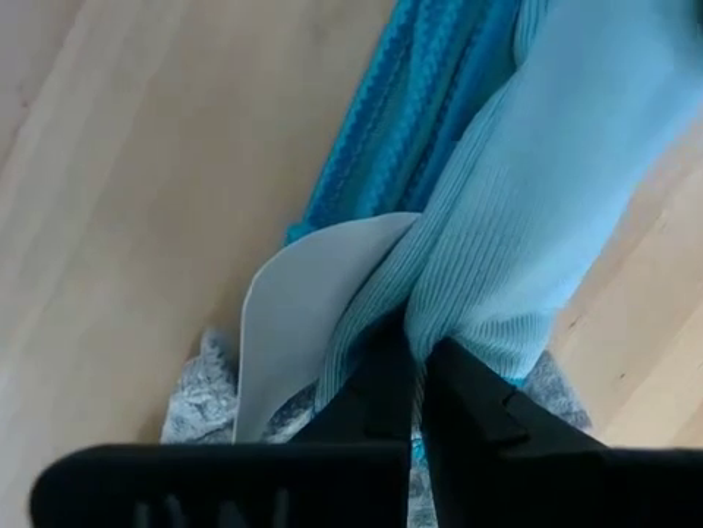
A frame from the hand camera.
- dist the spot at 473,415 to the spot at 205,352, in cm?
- I get 6.0 cm.
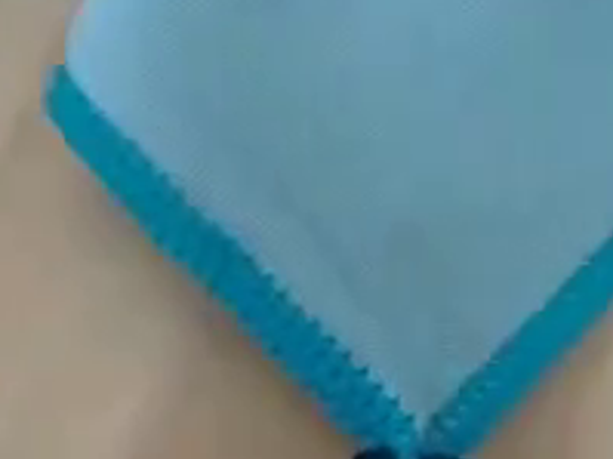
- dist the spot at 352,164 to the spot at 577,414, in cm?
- I get 4.2 cm.
